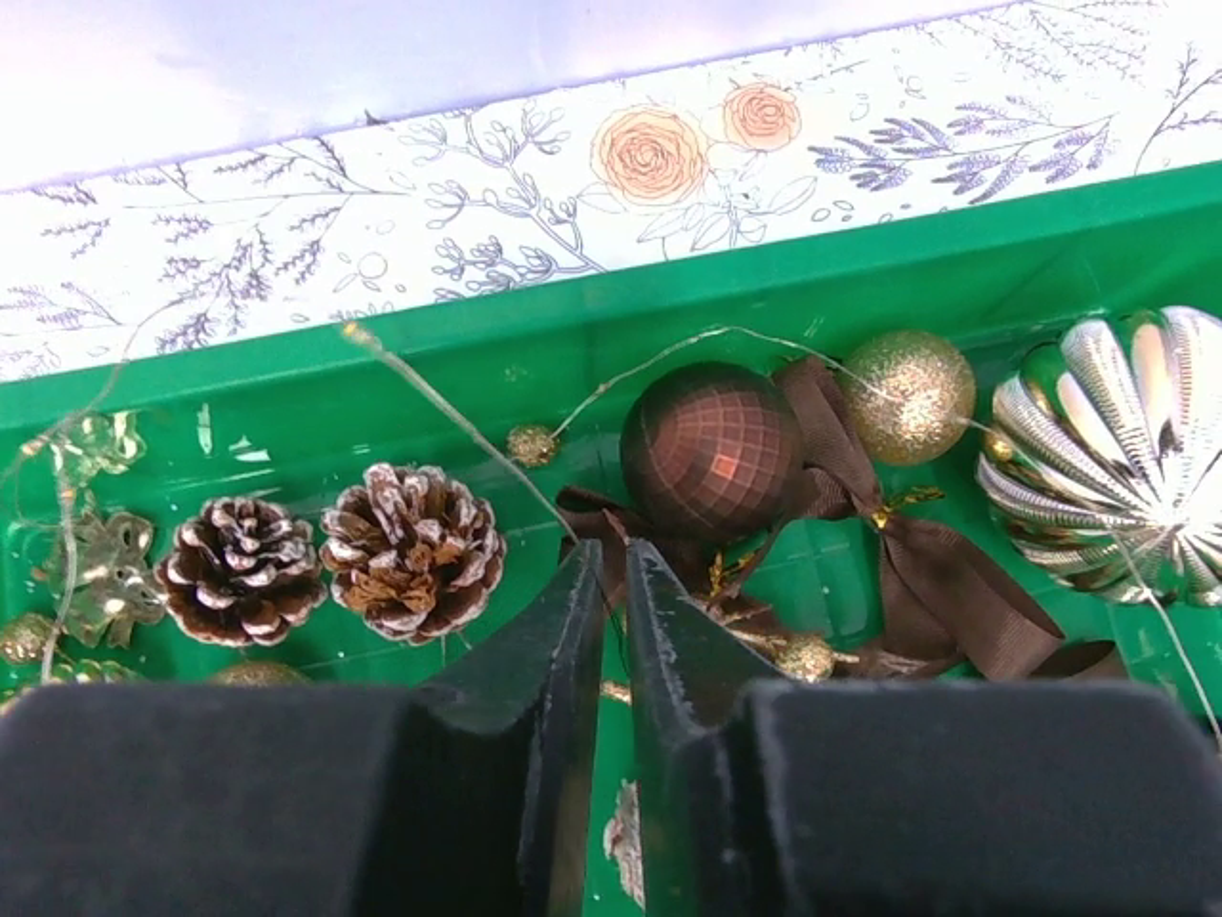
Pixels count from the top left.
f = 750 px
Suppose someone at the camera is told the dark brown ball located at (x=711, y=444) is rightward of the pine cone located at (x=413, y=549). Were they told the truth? Yes
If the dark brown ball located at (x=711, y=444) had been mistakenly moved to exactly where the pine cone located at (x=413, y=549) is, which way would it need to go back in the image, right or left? Right
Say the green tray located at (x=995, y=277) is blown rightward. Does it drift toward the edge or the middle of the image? The edge
